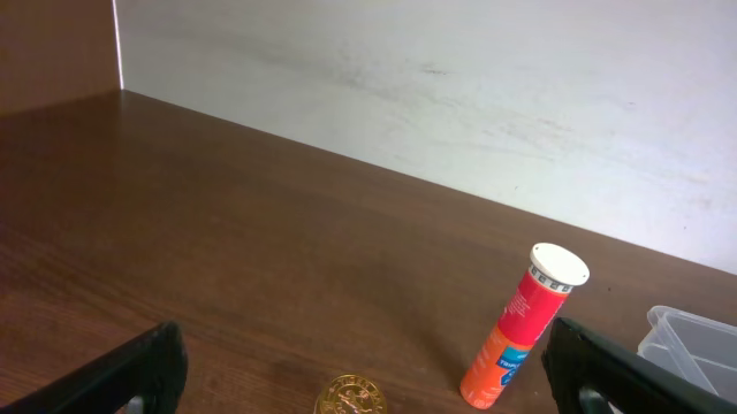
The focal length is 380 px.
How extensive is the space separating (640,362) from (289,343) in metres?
0.261

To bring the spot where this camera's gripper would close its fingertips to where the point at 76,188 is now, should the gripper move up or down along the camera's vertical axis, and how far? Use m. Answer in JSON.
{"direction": "up", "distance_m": 0.055}

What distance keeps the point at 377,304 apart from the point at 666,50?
49.8 centimetres

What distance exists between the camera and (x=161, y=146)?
0.523 metres

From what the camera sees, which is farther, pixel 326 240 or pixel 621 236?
pixel 621 236

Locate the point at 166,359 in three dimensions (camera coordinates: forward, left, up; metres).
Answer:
(0.086, 0.047, -0.035)

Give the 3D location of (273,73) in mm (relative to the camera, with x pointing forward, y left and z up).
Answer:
(600, 156, 217)

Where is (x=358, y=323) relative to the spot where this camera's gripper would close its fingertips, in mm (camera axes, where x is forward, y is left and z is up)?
(230, 9, -68)

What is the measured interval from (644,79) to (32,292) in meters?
0.705

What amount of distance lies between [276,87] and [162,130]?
187 millimetres

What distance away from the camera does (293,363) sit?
0.910 ft

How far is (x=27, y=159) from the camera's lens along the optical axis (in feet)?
1.395

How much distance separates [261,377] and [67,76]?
59.4 cm

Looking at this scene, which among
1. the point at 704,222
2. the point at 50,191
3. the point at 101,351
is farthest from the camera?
the point at 704,222

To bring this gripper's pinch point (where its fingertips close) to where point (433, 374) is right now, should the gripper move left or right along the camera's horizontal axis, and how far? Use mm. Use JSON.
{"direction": "right", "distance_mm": 52}

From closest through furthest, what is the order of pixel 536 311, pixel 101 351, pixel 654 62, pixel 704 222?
1. pixel 536 311
2. pixel 101 351
3. pixel 654 62
4. pixel 704 222

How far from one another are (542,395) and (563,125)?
39.3 centimetres

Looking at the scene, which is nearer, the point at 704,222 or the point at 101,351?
the point at 101,351

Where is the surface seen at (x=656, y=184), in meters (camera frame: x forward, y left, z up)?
(0.556, -0.431, 0.035)

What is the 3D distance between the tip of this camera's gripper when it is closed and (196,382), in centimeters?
20.9

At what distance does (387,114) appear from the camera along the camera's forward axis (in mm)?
593

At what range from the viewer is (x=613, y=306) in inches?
17.21

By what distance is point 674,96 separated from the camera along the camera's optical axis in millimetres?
501

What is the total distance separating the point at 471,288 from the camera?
1.333 ft

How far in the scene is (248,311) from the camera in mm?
311

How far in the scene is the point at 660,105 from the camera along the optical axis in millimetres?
510

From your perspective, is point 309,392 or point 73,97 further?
point 73,97
